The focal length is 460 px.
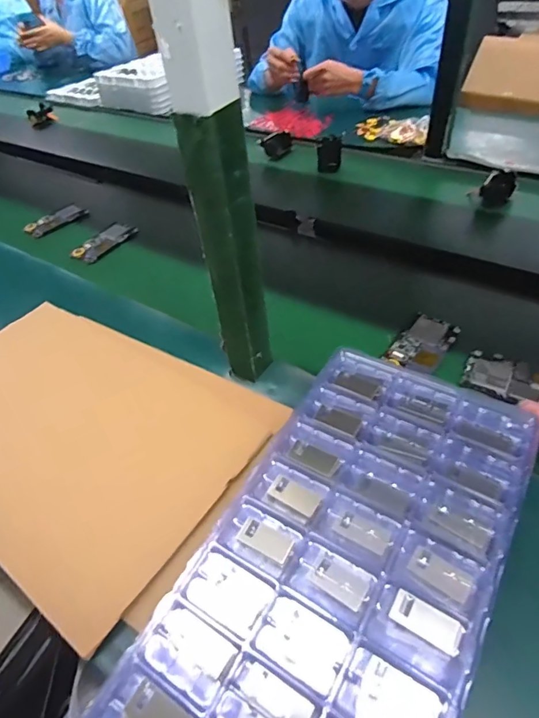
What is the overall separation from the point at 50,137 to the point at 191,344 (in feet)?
3.74

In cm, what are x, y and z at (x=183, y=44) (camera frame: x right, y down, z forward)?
(-6.0, -22.1, 32.1)

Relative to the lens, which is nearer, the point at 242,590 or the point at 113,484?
the point at 242,590

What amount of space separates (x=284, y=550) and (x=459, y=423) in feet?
0.66

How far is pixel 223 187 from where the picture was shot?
0.39 metres

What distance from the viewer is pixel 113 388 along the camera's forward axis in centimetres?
58.8

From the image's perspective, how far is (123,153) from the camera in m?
1.22

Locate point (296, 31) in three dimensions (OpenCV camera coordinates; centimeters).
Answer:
(8.1, -97.4, 136.2)

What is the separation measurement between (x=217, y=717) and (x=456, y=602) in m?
0.18

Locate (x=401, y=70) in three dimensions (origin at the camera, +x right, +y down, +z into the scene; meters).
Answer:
(0.357, -0.782, 1.240)

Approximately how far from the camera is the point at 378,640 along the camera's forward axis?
0.32 metres

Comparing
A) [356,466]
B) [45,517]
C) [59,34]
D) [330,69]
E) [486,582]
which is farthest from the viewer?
[59,34]

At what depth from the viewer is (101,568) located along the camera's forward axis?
0.46 meters

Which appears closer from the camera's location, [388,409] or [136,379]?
[388,409]

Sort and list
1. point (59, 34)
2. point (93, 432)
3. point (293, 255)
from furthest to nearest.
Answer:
point (59, 34)
point (293, 255)
point (93, 432)

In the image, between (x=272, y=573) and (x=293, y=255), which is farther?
(x=293, y=255)

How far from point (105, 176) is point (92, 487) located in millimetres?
788

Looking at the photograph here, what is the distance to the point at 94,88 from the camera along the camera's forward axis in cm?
146.6

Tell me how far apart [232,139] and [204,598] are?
0.37 metres

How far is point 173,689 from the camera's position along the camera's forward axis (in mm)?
310

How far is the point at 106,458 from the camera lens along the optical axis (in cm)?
53.8

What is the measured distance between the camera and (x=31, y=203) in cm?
100.7

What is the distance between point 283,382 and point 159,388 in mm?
159
